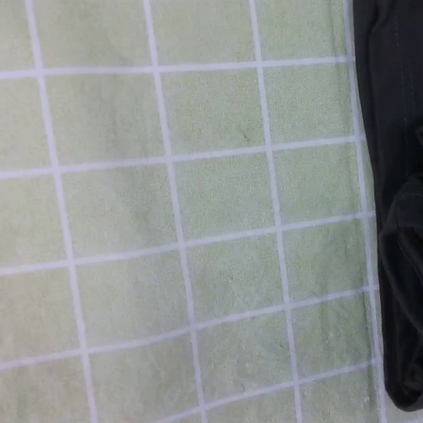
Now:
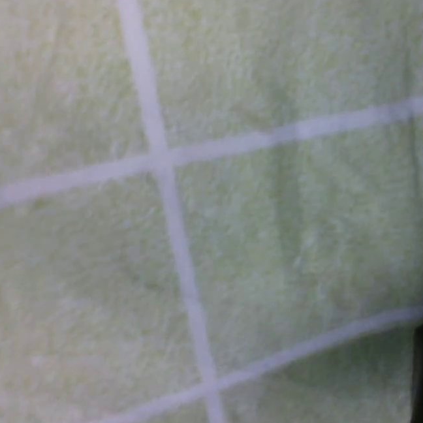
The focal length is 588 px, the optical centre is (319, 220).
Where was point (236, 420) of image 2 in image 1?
[304, 403]
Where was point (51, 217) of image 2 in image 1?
[258, 328]
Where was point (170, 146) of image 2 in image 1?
[291, 307]
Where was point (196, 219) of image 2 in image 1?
[296, 330]
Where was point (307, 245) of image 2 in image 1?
[329, 339]
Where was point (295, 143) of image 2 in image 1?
[326, 306]
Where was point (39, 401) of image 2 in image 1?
[246, 388]
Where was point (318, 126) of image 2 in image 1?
[333, 301]
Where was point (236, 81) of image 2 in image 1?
[310, 288]
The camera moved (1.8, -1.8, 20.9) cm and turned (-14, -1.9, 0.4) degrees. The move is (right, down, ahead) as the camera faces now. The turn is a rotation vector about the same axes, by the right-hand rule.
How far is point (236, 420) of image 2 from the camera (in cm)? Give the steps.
Same point in image 1: (304, 403)
Lens distortion: small
With the camera's turn undone = (304, 403) rotated by (14, 1.9, -0.4) degrees = (325, 254)
Disparity in y = 254 − 420 = -166 px
Pixels from centre = 254 − 220 = 34 px
Depth = (focal length × move down − pixels from centre × move ahead) / disparity = (588 × (-1.8) − 34 × 20.9) / (-166) = (-1058.4 − 710.6) / (-166) = -1769 / (-166) = 10.7 cm
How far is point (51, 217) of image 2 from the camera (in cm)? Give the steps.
Same point in image 1: (258, 328)
Lens distortion: small
With the camera's turn undone = (258, 328) rotated by (14, 1.9, -0.4) degrees = (279, 183)
Disparity in x = 279 − 51 = 228 px
Pixels from centre = 279 − 319 = -40 px
Depth = (focal length × move right − pixels from centre × move ahead) / disparity = (588 × 1.8 − (-40) × 20.9) / 228 = (1058.4 − (-836)) / 228 = 1894.4 / 228 = 8.3 cm
